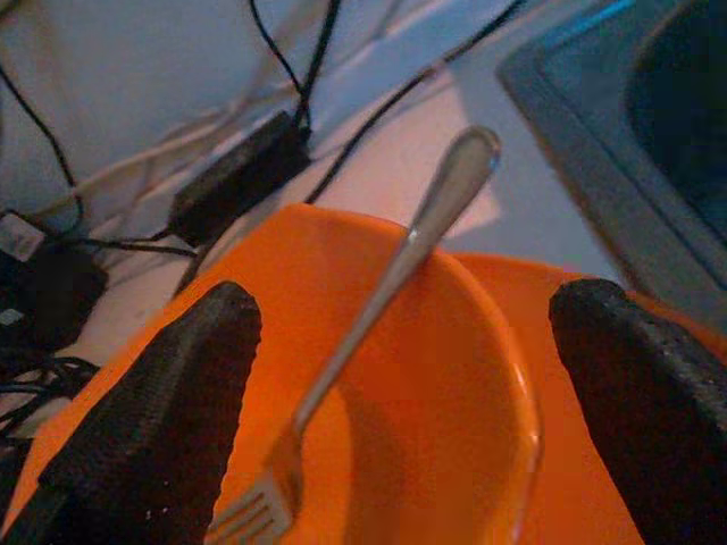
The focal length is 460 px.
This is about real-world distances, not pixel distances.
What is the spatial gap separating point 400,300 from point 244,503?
89 mm

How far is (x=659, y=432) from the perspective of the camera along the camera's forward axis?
67 millimetres

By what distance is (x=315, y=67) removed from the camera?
29.7 cm

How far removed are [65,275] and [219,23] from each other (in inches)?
10.39

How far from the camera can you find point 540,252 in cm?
19.4

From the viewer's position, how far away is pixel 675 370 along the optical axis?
0.064 metres

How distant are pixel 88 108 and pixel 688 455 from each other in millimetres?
430

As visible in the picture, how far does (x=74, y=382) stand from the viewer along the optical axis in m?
0.302

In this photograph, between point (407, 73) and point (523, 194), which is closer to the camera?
point (523, 194)

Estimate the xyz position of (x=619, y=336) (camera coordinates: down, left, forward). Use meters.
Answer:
(0.011, -0.042, 0.076)

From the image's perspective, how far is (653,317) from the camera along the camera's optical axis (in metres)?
0.075

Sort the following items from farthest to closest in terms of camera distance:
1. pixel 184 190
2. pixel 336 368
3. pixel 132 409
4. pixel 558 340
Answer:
pixel 184 190, pixel 336 368, pixel 558 340, pixel 132 409

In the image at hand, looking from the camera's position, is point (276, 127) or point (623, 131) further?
point (276, 127)

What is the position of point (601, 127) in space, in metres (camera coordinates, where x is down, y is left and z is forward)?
(-0.071, -0.114, 0.220)

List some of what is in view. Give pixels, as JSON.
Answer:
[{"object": "small orange plastic bowl", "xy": [453, 397]}]

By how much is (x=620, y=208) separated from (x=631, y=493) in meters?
0.142

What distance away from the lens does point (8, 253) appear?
0.386 meters

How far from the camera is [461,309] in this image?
0.395ft
